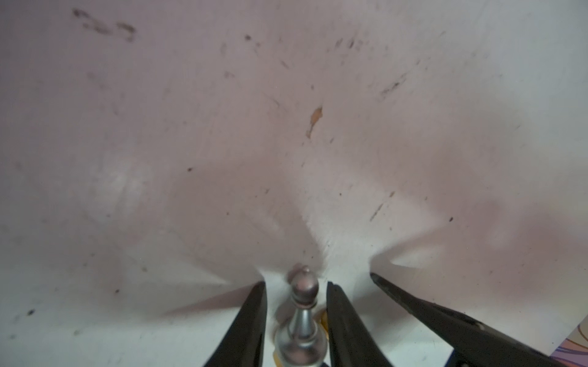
Query: Up or down, and how much, to bring the fingers in line with the silver pawn in the wrist camera picture, in m? Return JSON. Positive means down.
Result: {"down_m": 0.024}
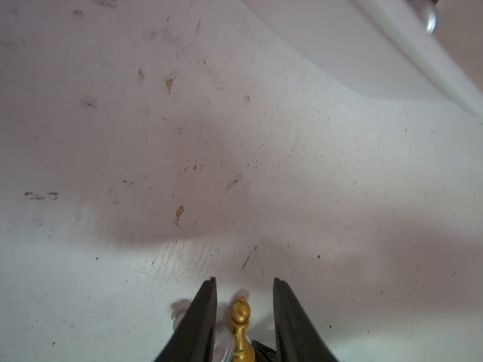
Query: Up or down, and how much, to bring the fingers in line with the gold pawn in the wrist camera picture, in m? Return JSON. Use signs: + is down.
Result: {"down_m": 0.051}
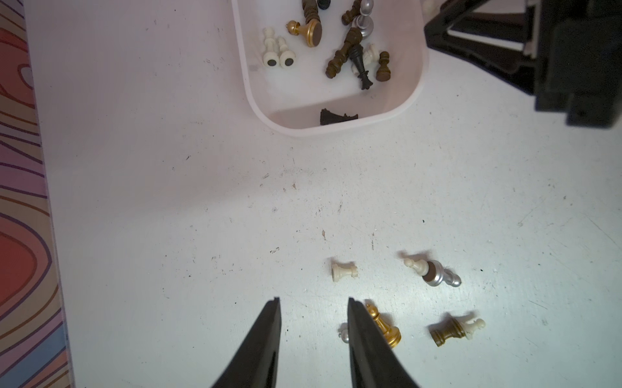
Query: Up or down, and how much, to bring the fingers in line with the silver pawn at pixel <363, 23> in the wrist camera picture, in m? Return JSON. Count down as positive.
Result: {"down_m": -0.135}
